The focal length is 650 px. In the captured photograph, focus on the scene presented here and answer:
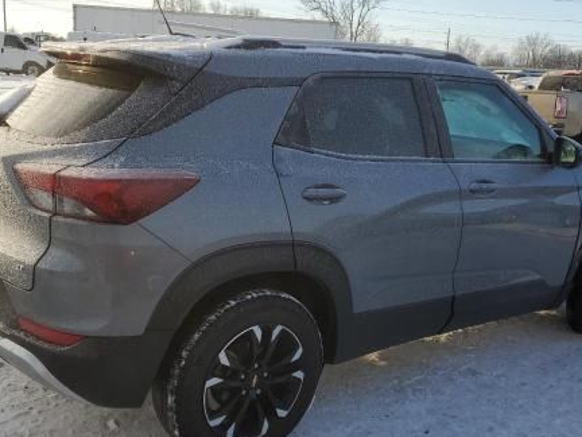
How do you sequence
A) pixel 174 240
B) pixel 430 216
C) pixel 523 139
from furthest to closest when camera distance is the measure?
pixel 523 139
pixel 430 216
pixel 174 240

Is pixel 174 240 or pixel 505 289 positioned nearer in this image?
pixel 174 240

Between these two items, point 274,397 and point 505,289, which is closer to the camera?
point 274,397

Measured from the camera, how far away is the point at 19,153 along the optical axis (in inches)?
101

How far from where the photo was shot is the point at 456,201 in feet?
10.7

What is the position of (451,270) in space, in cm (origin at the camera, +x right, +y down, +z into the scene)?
(83, 27, 336)

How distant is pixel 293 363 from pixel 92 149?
122 cm

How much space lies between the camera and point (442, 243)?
10.7 ft

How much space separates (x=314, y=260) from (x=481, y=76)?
159cm

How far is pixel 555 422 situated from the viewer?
3.24m

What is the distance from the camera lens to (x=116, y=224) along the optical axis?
2.30 m

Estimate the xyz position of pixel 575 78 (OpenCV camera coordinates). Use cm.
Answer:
(669, -327, 1549)

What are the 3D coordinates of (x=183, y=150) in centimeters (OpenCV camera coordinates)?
(-40, -26, 248)

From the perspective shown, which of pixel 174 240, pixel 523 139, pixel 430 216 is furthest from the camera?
pixel 523 139

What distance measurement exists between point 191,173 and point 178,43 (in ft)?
2.74

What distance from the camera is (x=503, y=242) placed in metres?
3.57

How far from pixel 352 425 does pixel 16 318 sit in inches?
63.3

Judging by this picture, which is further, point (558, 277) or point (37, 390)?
point (558, 277)

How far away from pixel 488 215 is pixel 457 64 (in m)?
0.84

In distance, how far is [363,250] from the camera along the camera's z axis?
293cm

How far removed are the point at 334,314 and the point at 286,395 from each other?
1.38ft

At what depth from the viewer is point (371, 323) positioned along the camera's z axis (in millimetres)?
3101

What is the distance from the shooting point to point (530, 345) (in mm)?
4206
